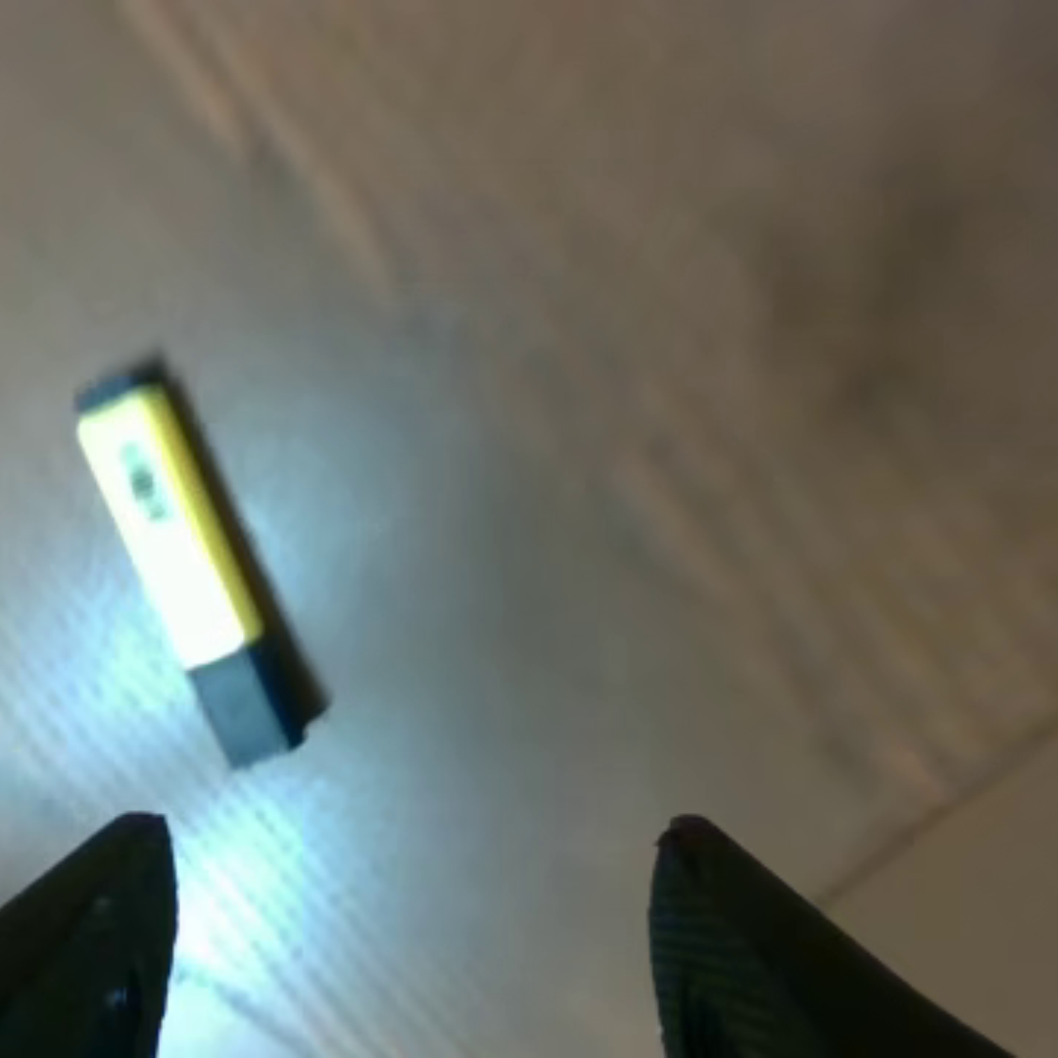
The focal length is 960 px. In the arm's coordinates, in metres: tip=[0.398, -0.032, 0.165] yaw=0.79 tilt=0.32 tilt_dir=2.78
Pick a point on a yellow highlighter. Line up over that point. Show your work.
Yellow highlighter: at (139, 439)
Going straight down, the gripper lands at: (483, 550)
Gap right in the picture ~ -0.095 m
Gap up in the picture ~ 0.029 m
Picture right, in the arm's axes = (cos(yaw), sin(yaw)) = (cos(0.79), sin(0.79)) = (0.704, 0.710)
Picture up, in the arm's axes = (-sin(yaw), cos(yaw)) = (-0.710, 0.704)
Move = gap right * picture right + gap up * picture up = -0.095 * (0.704, 0.710) + 0.029 * (-0.710, 0.704) = (-0.087, -0.047) m
New position = tip + move = (0.398, -0.032) + (-0.087, -0.047) = (0.311, -0.079) m
Length of the move = sqrt((-0.087)**2 + (-0.047)**2) = 0.099 m
Lined up to begin with (within 0.02 m)? 0.099 >= 0.02, so no
